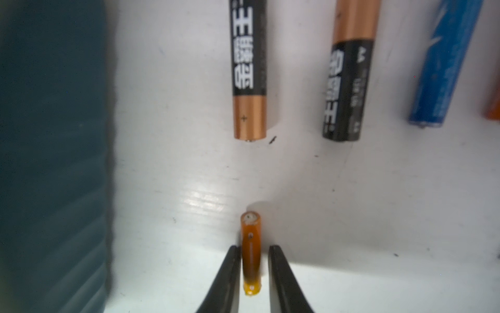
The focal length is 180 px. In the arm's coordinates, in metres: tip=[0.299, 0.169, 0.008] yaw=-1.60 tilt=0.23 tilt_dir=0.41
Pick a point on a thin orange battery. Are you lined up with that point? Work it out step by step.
Thin orange battery: pixel (250, 218)
Spot straight below the gripper: (251, 256)
Offset right in the picture: about -0.001 m
Offset up in the picture: about 0.021 m
Picture right, in the arm's axes = (cos(yaw), sin(yaw)) = (cos(-1.60), sin(-1.60)) = (-0.029, -1.000)
Picture up, in the arm's axes = (-sin(yaw), cos(yaw)) = (1.000, -0.029)
Move = offset right * picture right + offset up * picture up = -0.001 * (-0.029, -1.000) + 0.021 * (1.000, -0.029) = (0.021, 0.000) m
New position = tip + move = (0.299, 0.169) + (0.021, 0.000) = (0.320, 0.169) m
Length of the move = sqrt(0.021^2 + 0.000^2) = 0.021 m
Lined up (within 0.02 m)? 0.021 >= 0.02, so no
